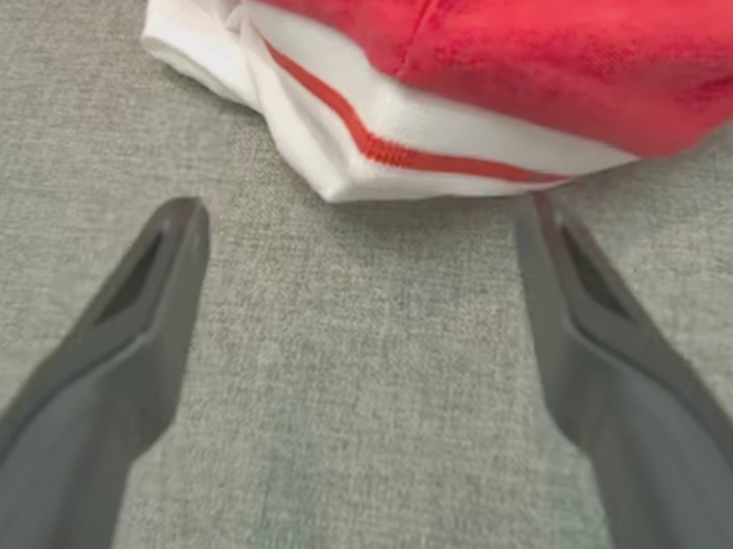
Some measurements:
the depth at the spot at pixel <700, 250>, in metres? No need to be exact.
0.14 metres

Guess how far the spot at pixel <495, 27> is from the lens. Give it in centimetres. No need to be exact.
10 centimetres

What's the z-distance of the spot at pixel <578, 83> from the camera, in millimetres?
108 millimetres

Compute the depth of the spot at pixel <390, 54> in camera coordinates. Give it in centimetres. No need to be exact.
10 centimetres

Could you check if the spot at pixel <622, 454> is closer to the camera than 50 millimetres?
no

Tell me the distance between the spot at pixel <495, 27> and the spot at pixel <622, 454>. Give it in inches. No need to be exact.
2 inches

